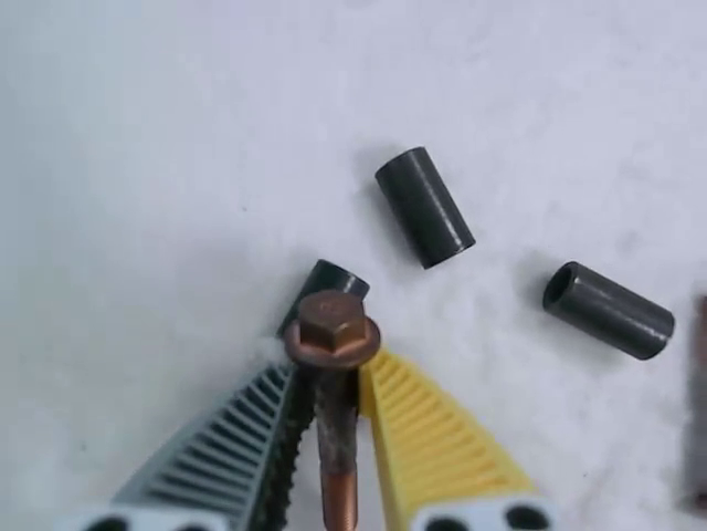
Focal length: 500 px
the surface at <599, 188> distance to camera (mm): 180
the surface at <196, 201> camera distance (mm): 167
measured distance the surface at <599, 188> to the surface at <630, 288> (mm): 37
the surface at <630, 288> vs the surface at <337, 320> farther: surface at <630, 288>
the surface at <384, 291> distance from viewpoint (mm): 165
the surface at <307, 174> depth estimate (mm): 172
